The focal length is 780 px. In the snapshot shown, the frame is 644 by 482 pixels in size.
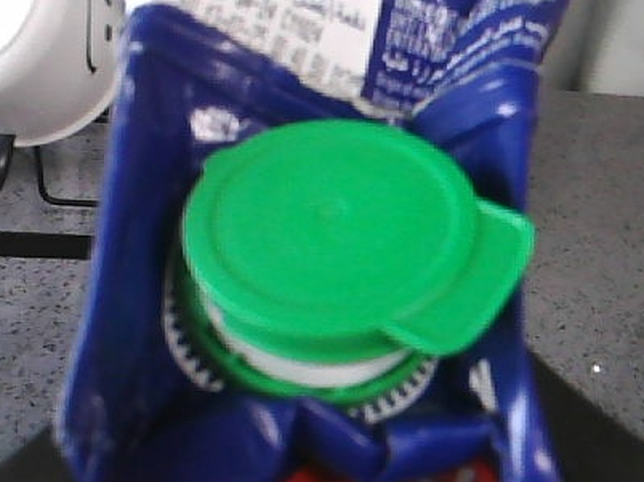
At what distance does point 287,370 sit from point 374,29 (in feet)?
0.134

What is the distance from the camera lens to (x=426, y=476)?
0.083m

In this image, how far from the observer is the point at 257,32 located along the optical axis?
89 millimetres

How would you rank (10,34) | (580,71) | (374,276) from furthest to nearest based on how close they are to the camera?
(580,71) → (10,34) → (374,276)

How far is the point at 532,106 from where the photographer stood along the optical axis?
8.5 centimetres

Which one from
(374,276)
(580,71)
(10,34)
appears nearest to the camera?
(374,276)

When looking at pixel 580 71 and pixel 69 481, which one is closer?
pixel 69 481

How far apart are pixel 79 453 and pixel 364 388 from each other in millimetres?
27

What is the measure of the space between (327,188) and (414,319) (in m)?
0.016

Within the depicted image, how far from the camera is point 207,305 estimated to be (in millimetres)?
80

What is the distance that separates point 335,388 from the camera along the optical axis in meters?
0.081

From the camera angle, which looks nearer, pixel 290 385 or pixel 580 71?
pixel 290 385

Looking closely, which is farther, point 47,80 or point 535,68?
point 47,80

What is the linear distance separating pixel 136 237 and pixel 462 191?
33mm

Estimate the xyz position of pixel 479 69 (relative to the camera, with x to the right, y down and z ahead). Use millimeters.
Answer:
(18, -20, 89)

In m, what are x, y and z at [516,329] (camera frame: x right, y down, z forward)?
(0.020, 0.009, 0.081)

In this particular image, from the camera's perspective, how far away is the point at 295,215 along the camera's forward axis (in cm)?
7.9

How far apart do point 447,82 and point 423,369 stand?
0.110 feet

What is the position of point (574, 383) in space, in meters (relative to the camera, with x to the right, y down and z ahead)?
(0.104, 0.058, 0.333)

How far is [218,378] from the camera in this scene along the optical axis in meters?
0.084

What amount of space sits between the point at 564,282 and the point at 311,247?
328mm

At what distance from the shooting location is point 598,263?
1.295ft

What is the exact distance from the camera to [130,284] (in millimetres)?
79
